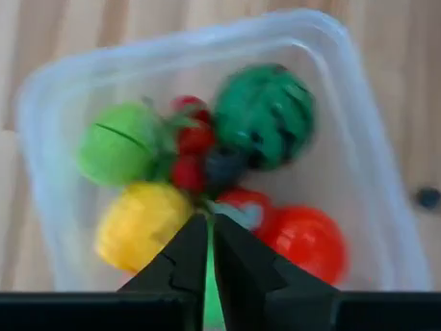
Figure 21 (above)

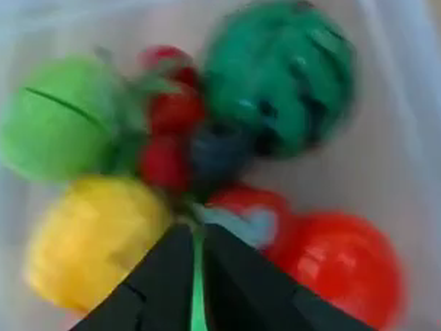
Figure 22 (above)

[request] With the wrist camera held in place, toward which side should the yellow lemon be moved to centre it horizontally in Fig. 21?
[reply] right
